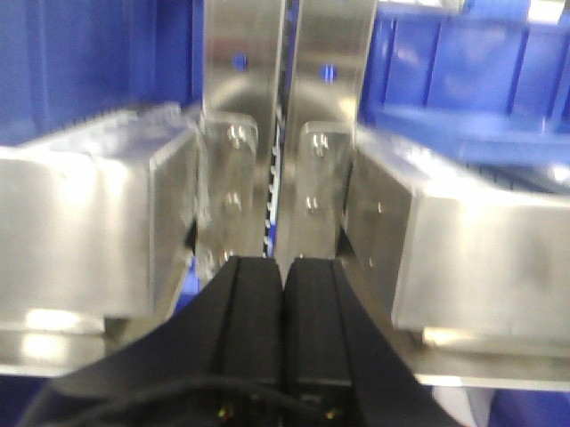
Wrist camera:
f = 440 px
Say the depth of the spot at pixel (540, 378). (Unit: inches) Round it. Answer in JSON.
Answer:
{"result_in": 9}
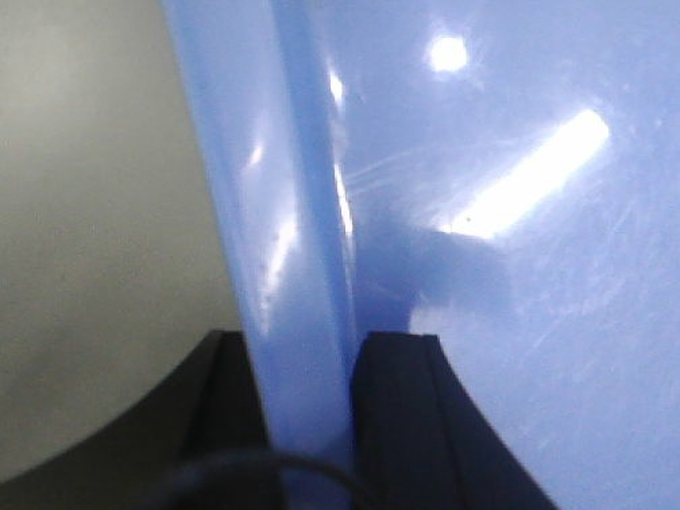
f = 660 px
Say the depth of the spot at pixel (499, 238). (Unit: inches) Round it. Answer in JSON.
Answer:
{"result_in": 5}
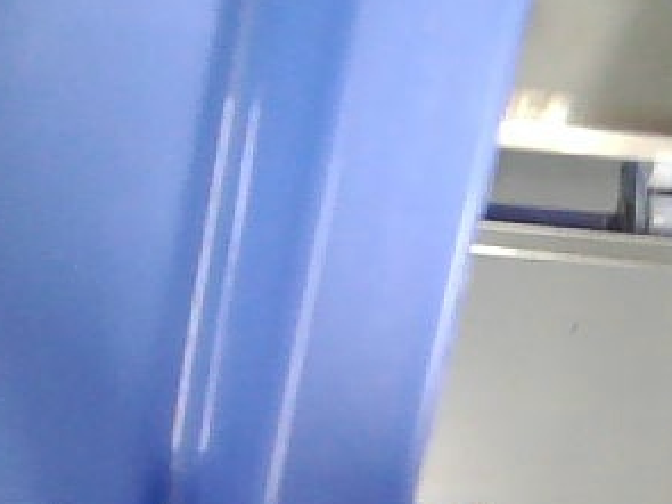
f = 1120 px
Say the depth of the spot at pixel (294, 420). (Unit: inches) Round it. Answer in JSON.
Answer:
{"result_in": 4}
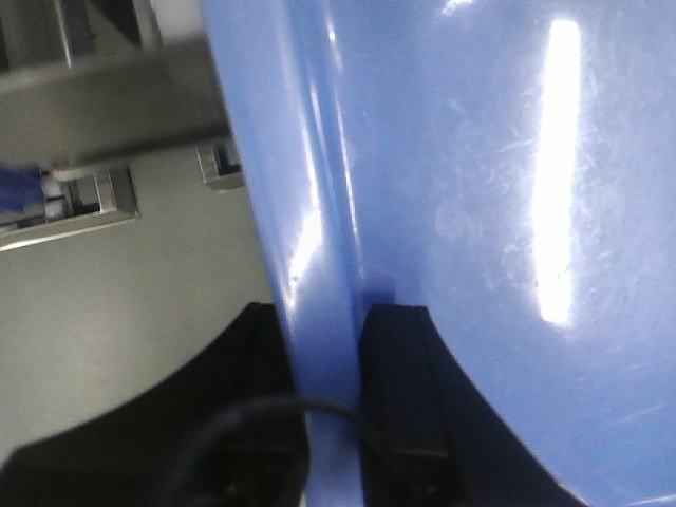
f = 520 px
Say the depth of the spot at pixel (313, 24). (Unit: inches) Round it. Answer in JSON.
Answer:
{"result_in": 5}
